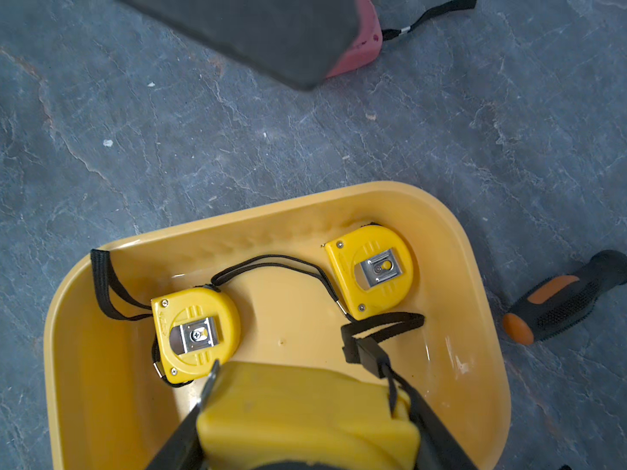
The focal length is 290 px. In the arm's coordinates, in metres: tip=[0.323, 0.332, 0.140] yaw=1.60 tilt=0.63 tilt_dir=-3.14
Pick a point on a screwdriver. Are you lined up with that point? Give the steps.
Screwdriver: pixel (558, 304)
Going straight down, the gripper lands at: (308, 414)
Offset right in the image ~ 0.170 m
Offset up in the image ~ 0.033 m
Image right, in the arm's axes = (cos(yaw), sin(yaw)) = (cos(1.60), sin(1.60)) = (-0.029, 1.000)
Image up, in the arm's axes = (-sin(yaw), cos(yaw)) = (-1.000, -0.029)
Move = offset right * image right + offset up * image up = 0.170 * (-0.029, 1.000) + 0.033 * (-1.000, -0.029) = (-0.038, 0.169) m
New position = tip + move = (0.323, 0.332) + (-0.038, 0.169) = (0.285, 0.501) m
Distance to move = sqrt((-0.038)**2 + 0.169**2) = 0.173 m
Lined up (within 0.02 m)? 0.173 >= 0.02, so no
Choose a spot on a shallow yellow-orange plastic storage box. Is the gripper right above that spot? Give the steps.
Shallow yellow-orange plastic storage box: pixel (116, 411)
Going straight down, the gripper lands at: (308, 414)
Offset right in the image ~ -0.122 m
Offset up in the image ~ -0.032 m
Image right, in the arm's axes = (cos(yaw), sin(yaw)) = (cos(1.60), sin(1.60)) = (-0.029, 1.000)
Image up, in the arm's axes = (-sin(yaw), cos(yaw)) = (-1.000, -0.029)
Move = offset right * image right + offset up * image up = -0.122 * (-0.029, 1.000) + (-0.032) * (-1.000, -0.029) = (0.036, -0.121) m
New position = tip + move = (0.323, 0.332) + (0.036, -0.121) = (0.359, 0.211) m
Distance to move = sqrt(0.036**2 + (-0.121)**2) = 0.126 m
Lined up (within 0.02 m)? 0.126 >= 0.02, so no
